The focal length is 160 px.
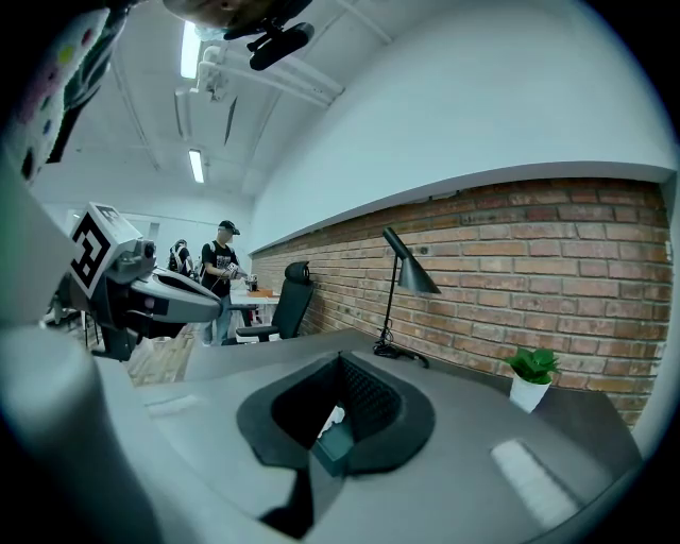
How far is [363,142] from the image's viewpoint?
80.5 cm

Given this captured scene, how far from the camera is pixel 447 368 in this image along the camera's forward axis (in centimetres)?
48.3

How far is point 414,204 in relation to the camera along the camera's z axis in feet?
2.306

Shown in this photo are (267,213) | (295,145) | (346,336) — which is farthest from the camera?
(267,213)

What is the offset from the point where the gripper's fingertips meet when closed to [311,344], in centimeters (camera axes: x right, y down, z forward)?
(-11.4, 27.1, 56.4)

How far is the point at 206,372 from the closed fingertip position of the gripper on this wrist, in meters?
0.515

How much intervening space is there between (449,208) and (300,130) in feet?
7.787

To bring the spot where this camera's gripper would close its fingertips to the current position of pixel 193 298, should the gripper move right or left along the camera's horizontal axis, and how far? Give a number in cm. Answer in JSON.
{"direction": "left", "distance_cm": 15.3}

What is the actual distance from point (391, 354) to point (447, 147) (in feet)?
2.724

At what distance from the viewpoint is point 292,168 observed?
1.776 m

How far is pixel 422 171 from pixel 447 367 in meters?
0.762

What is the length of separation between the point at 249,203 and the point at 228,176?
1033 millimetres

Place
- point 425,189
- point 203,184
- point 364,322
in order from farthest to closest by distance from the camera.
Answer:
1. point 203,184
2. point 364,322
3. point 425,189

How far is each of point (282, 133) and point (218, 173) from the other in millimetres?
2116

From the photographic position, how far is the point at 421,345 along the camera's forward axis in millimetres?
626

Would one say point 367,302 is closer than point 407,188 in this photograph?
No

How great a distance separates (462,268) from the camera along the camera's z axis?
1.742 feet

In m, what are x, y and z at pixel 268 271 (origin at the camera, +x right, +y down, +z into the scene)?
(-1.218, -0.003, 2.629)

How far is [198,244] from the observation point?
3393mm

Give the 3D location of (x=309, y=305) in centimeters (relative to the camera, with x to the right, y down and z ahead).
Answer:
(-26.5, 30.5, 141.5)

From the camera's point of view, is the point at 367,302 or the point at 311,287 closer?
the point at 367,302

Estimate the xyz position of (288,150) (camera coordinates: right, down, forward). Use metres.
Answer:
(-0.789, -1.889, 2.095)

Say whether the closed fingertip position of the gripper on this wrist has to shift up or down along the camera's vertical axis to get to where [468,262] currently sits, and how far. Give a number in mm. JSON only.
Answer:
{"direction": "up", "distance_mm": 86}

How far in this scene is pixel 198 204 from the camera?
3310 mm

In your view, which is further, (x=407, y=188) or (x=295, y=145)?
(x=295, y=145)

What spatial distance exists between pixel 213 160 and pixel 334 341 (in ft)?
13.250

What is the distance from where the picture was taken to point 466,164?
399 millimetres
